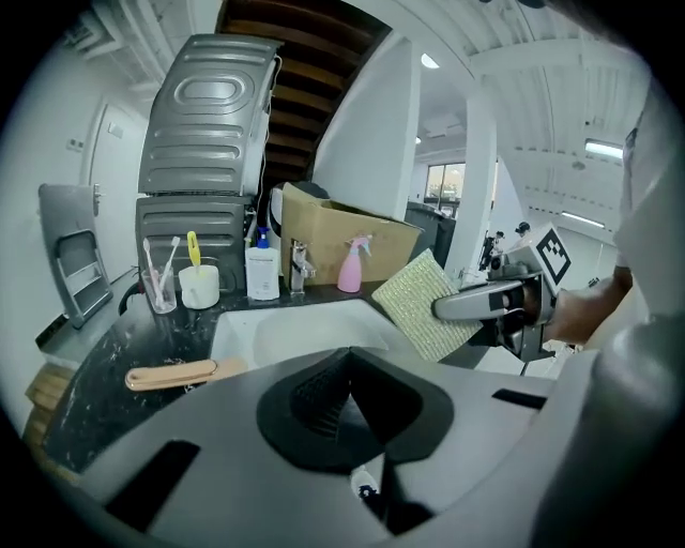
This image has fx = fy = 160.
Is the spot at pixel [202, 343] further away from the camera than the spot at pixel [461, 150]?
no
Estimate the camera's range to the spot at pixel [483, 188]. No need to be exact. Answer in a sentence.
The distance between the lens and the spot at pixel [483, 188] is 1.05 meters.
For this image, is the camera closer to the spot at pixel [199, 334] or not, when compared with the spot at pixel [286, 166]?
yes
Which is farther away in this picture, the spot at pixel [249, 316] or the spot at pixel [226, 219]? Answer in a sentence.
Between the spot at pixel [249, 316] and the spot at pixel [226, 219], the greater distance from the camera belongs to the spot at pixel [226, 219].
